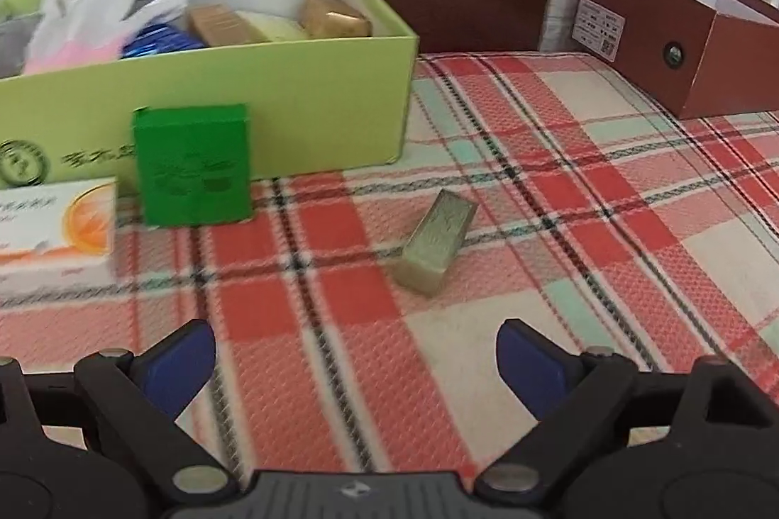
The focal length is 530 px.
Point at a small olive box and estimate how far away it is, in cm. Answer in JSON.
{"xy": [433, 247], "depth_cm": 25.4}
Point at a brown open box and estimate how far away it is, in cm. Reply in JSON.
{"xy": [710, 52], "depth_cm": 37.2}
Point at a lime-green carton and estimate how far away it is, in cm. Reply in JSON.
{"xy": [320, 101], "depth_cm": 28.5}
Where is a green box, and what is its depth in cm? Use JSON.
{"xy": [192, 165], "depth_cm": 25.9}
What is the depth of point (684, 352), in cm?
23.3
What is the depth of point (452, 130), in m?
0.371
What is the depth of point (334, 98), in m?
0.286
